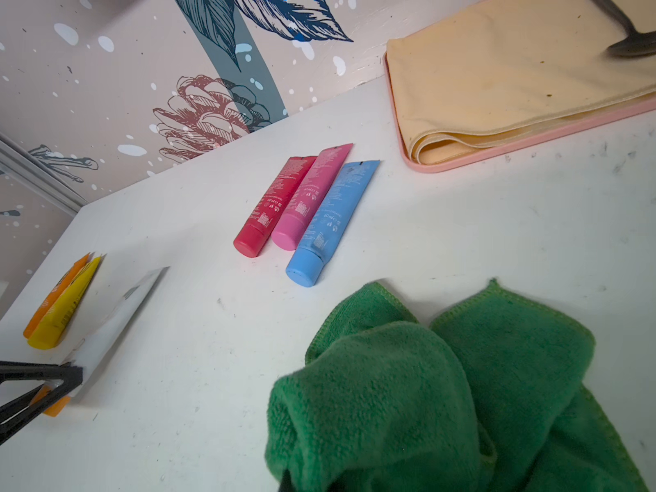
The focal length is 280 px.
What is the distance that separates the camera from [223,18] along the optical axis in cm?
39.8

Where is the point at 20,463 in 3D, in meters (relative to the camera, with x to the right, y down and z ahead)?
(-0.322, 0.212, 0.266)

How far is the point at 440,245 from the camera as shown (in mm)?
222

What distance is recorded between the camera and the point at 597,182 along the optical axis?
0.672ft

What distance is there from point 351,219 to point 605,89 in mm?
221

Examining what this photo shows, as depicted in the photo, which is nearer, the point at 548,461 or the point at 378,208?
the point at 548,461

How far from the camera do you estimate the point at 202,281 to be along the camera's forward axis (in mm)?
304

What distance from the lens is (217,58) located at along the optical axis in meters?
0.435

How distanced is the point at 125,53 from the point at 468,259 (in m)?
0.579

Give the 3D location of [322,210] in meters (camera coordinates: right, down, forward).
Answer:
(-0.006, -0.032, 0.263)

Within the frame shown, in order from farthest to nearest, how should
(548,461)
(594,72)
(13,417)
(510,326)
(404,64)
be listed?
(404,64) → (594,72) → (13,417) → (510,326) → (548,461)

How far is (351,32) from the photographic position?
0.408 m

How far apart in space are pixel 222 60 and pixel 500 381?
52.4 cm

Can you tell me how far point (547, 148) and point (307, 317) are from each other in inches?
9.15

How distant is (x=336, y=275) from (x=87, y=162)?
67.8 centimetres

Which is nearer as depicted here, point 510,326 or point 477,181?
point 510,326

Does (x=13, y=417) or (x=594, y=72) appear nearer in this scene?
(x=13, y=417)

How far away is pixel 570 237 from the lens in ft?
0.630

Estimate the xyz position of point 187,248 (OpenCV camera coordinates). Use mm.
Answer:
(-185, 3, 349)

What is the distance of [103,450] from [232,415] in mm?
141

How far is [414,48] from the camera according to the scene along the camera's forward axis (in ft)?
1.218

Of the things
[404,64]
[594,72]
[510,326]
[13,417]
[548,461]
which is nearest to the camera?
[548,461]

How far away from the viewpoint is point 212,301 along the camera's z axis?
0.282 metres
